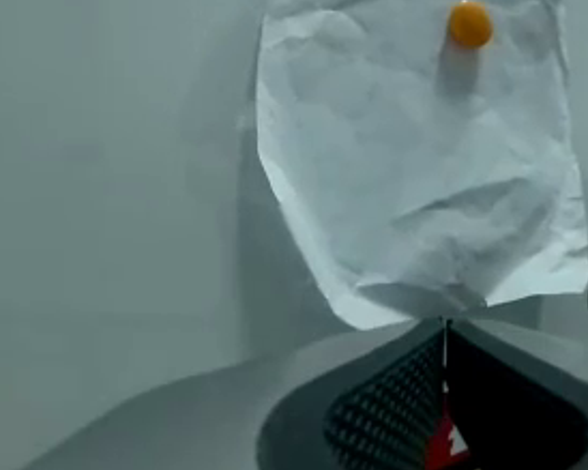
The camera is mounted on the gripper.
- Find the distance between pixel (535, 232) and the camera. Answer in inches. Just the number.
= 6.8
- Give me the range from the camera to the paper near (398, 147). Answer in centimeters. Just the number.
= 15.8
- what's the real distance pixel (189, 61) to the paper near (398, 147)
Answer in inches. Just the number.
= 4.3
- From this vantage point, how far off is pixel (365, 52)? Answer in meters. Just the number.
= 0.145
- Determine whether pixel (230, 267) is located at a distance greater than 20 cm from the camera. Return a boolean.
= False
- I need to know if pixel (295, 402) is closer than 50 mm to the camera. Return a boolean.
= False
